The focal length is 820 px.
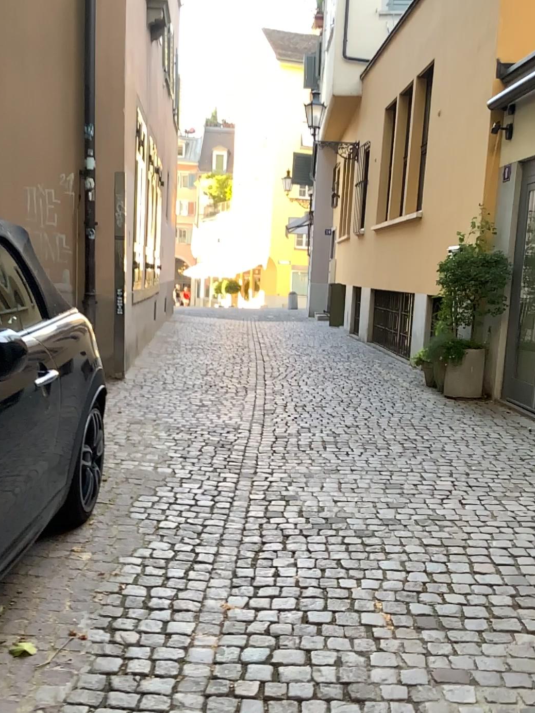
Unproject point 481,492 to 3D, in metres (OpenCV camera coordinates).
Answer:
(1.23, 0.78, 4.65)

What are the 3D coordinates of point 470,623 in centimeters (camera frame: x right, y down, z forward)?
(74, 98, 294)

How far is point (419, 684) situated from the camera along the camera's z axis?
250cm

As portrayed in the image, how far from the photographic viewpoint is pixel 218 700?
7.91ft

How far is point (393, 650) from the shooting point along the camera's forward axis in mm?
2732

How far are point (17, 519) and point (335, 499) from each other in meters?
2.17

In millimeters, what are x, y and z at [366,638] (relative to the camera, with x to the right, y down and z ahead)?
(344, 989, 2827)

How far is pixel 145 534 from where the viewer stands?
12.7 ft

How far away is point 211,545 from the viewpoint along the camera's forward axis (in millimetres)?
3755

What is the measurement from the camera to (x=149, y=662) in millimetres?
2632

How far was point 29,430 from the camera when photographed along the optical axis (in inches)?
108

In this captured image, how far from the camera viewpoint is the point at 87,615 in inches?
116

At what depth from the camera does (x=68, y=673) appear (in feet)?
8.29
